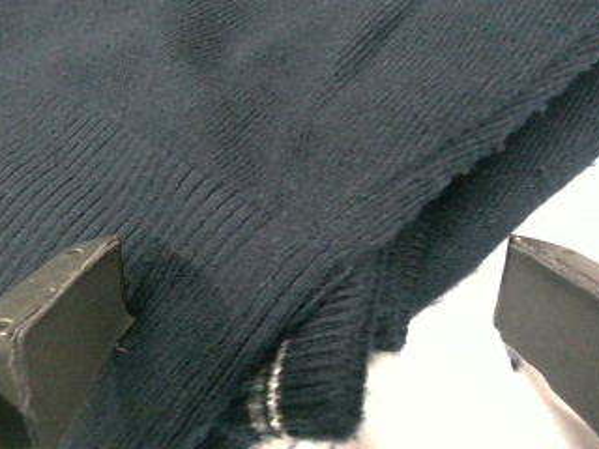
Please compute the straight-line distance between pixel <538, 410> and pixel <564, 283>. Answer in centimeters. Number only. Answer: 2.6
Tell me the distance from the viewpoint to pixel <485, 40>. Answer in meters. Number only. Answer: 0.100
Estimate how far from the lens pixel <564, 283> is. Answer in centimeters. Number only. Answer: 7.1
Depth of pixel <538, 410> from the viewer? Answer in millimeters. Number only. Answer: 78
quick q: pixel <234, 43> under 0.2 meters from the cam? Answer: yep
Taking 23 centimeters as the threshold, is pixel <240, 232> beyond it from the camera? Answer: nope
